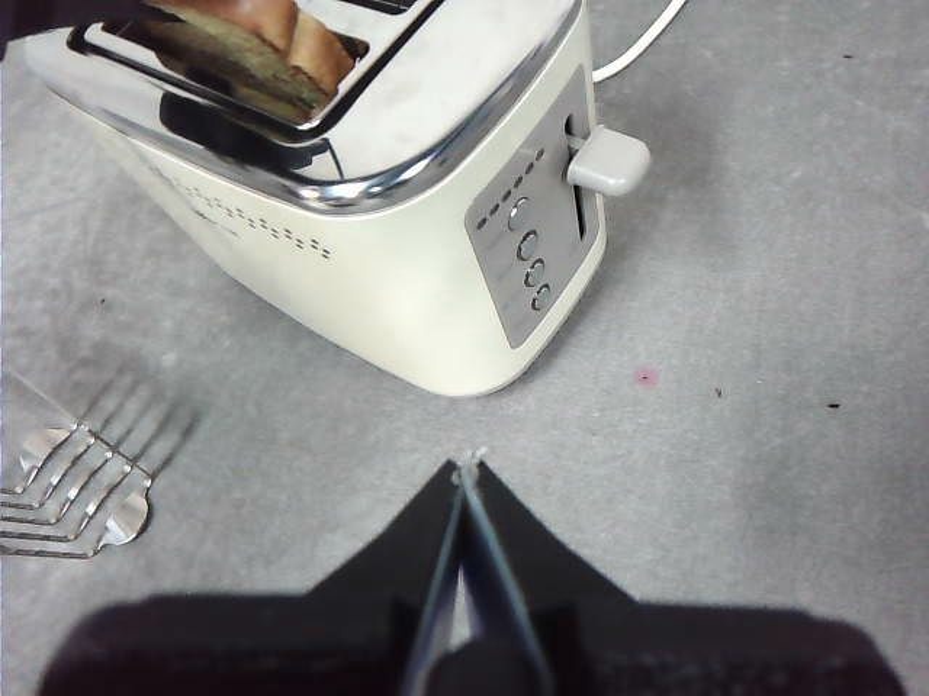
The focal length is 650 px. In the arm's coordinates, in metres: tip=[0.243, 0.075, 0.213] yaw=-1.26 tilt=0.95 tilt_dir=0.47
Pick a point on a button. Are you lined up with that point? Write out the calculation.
Button: pixel (521, 213)
Where the gripper would land if lowered vertically: (569, 632)
Offset right in the picture ≈ 0.003 m
Offset up in the picture ≈ 0.138 m
Picture right, in the arm's axes = (cos(yaw), sin(yaw)) = (cos(-1.26), sin(-1.26)) = (0.306, -0.952)
Picture up, in the arm's axes = (-sin(yaw), cos(yaw)) = (0.952, 0.306)
Move = offset right × picture right + offset up × picture up = 0.003 × (0.306, -0.952) + 0.138 × (0.952, 0.306) = (0.132, 0.039) m
Target = tip + move = (0.243, 0.075) + (0.132, 0.039) = (0.375, 0.114) m
Distance to move = √(0.132² + 0.039²) = 0.138 m
Lined up (within 0.02 m)? 0.138 ≥ 0.02, so no
